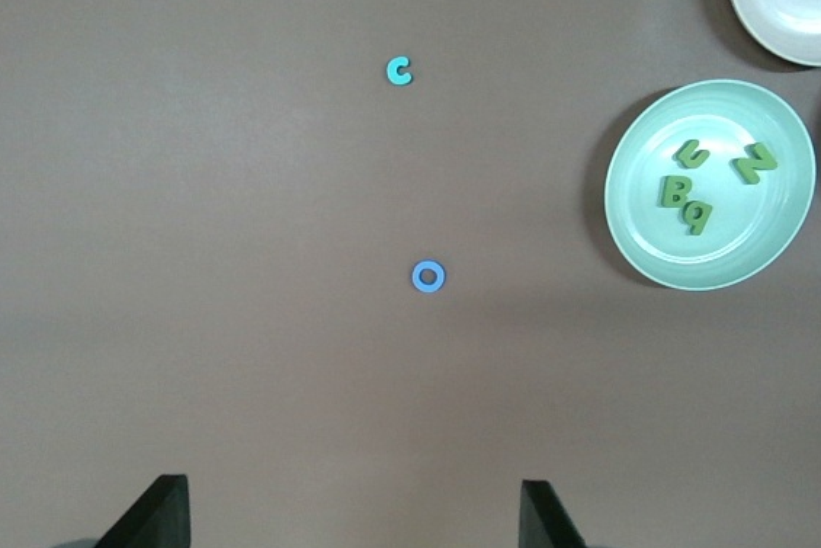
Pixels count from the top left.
The estimated depth of the green plate from the camera is 55.0 cm.
The physical width of the green plate comes out to 19.8 cm.
